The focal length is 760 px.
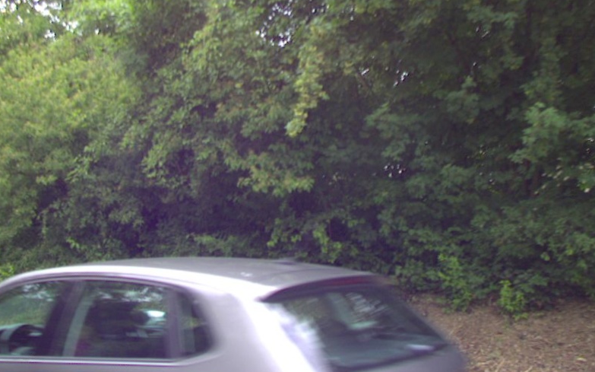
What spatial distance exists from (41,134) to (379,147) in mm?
4596

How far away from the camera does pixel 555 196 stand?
732 centimetres

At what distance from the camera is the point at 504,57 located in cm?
752

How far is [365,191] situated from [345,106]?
49.6 inches

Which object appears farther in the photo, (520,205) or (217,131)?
(217,131)

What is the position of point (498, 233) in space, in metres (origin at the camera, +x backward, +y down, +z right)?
(-7.77, 0.46, 1.91)

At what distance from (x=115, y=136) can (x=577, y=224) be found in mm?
5570

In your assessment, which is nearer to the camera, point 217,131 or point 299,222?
point 299,222

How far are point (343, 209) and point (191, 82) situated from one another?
2417 millimetres

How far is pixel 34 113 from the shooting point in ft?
33.8

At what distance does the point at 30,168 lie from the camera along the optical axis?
1022 cm

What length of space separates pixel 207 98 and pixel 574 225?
3.95 m

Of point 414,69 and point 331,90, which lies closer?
point 331,90

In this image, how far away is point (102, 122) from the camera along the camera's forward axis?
9903 millimetres

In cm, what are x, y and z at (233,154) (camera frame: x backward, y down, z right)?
(-845, -35, -73)

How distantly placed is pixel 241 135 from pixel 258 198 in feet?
3.77

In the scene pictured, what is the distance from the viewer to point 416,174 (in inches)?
341

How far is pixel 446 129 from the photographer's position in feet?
26.4

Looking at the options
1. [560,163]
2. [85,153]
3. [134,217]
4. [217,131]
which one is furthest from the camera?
[85,153]

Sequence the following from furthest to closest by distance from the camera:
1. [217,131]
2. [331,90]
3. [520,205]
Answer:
[217,131] > [520,205] > [331,90]

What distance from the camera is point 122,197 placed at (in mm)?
10016

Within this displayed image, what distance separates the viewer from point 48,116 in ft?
33.5

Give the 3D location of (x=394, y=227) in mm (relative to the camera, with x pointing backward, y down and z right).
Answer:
(-8868, 461, 1061)
